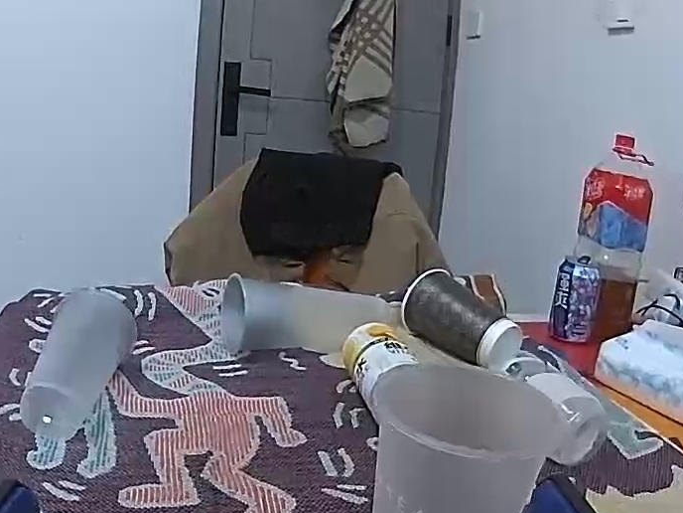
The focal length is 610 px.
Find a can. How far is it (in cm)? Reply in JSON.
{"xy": [372, 349], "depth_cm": 57.3}
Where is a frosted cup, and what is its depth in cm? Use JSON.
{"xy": [461, 452], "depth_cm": 23.1}
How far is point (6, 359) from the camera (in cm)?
57.8
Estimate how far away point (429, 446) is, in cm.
23.5
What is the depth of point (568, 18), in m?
1.400
